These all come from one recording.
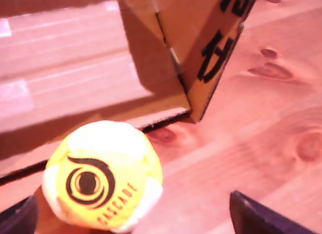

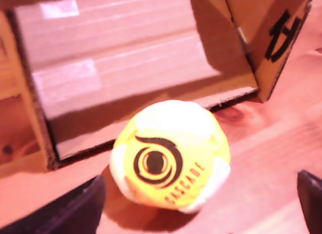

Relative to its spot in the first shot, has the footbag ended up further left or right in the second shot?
right

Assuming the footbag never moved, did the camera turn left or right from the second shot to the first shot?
right

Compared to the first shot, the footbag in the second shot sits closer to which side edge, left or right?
right

